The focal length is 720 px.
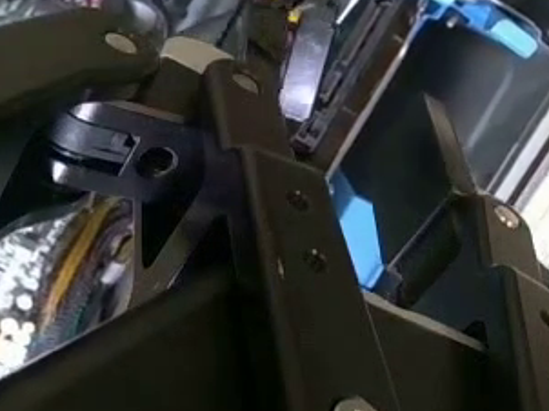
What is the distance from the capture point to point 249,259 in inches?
3.26

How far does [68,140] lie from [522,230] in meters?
0.074

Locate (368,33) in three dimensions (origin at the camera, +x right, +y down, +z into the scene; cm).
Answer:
(2.9, -5.3, 21.6)

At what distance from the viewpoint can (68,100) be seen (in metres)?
0.096

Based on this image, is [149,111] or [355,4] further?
[355,4]

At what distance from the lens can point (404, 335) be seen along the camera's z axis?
0.294 ft

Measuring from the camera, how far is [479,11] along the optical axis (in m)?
0.227

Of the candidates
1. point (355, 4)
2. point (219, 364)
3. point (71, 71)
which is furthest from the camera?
point (355, 4)

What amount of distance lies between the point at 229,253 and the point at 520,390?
3.7 cm

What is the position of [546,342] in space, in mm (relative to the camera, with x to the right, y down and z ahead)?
(33, 17, 89)

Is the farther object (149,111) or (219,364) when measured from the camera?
(149,111)

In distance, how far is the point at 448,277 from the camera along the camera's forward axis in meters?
0.118

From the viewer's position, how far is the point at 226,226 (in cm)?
9.3

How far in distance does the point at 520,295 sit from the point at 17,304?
32.2 centimetres

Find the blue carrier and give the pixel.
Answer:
[460, 4]

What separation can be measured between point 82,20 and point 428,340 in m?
0.066

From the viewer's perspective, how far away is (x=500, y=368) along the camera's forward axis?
3.46 inches

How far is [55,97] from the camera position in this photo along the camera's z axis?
9.2 centimetres
